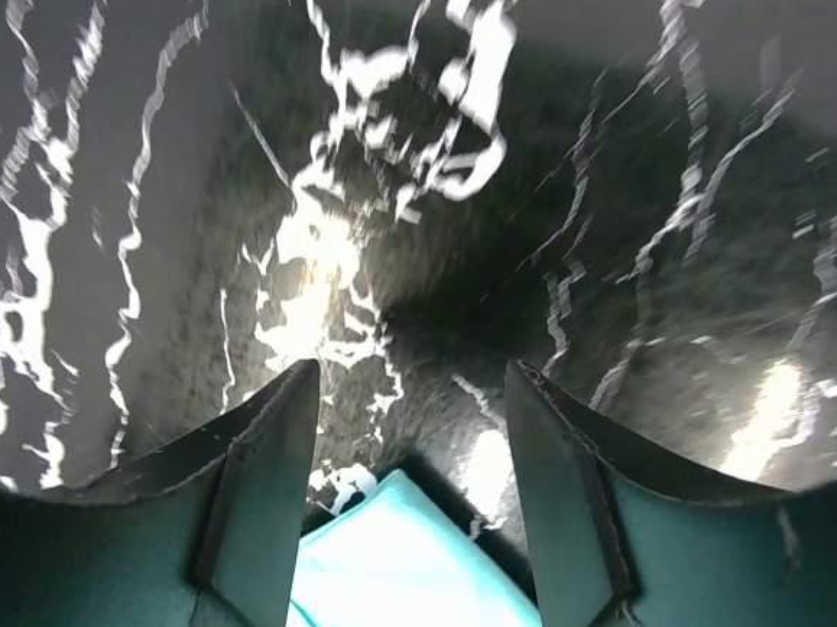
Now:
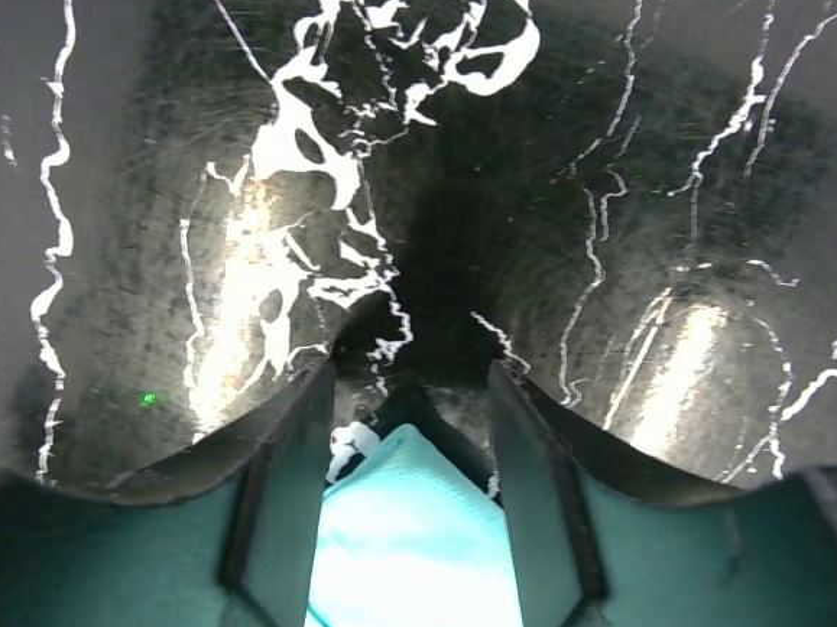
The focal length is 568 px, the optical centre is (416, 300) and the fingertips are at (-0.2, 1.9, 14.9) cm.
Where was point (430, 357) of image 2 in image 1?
[418, 413]
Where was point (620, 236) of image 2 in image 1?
[577, 315]
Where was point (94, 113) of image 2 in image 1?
[161, 210]
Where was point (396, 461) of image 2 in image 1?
[390, 500]
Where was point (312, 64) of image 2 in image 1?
[323, 173]
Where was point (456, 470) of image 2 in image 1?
[442, 513]
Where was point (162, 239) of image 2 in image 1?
[206, 306]
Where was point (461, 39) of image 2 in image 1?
[438, 156]
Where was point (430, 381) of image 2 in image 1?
[419, 434]
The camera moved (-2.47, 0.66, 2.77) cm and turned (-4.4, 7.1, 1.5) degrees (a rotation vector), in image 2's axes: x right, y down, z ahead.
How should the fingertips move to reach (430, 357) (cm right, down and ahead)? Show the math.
Match in image 1: (418, 413)
Lens distortion: small
With the camera's turn undone = (418, 413) rotated by (4.4, -7.1, -1.5) degrees = (350, 370)
Parallax in x = 350 - 430 = -80 px
Pixels from centre = 350 - 416 = -66 px
Depth = (focal length · move right - pixels from centre · move ahead) / parallax = (568 · (-2.47) - (-66) · 2.77) / (-80) = (-1402.96 - (-182.82)) / (-80) = -1220.14 / (-80) = 15.3 cm
Right of the camera = (x - centre x) · depth / focal length = (430 - 416) · 15.3 / 568 = 0.4 cm
Down from the camera = (y - centre y) · depth / focal length = (357 - 300) · 15.3 / 568 = 1.5 cm
Offset = (right, down, depth) - fingertips = (0.4, 1.5, 15.3) - (-0.2, 1.9, 14.9) = (0.6, -0.4, 0.4) cm
Between the fingers? maybe
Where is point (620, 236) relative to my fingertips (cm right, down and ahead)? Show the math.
Match in image 1: (577, 315)
Lens distortion: small
With the camera's turn undone = (577, 315) rotated by (4.4, -7.1, -1.5) degrees = (503, 268)
Parallax in x = 503 - 620 = -117 px
Pixels from centre = 503 - 416 = 87 px
Depth = (focal length · move right - pixels from centre · move ahead) / parallax = (568 · (-2.47) - 87 · 2.77) / (-117) = (-1402.96 - 240.99) / (-117) = -1643.95 / (-117) = 14.1 cm
Right of the camera = (x - centre x) · depth / focal length = (620 - 416) · 14.1 / 568 = 5.1 cm
Down from the camera = (y - centre y) · depth / focal length = (236 - 300) · 14.1 / 568 = -1.6 cm
Offset = (right, down, depth) - fingertips = (5.1, -1.6, 14.1) - (-0.2, 1.9, 14.9) = (5.3, -3.5, -0.8) cm
Between the fingers? no
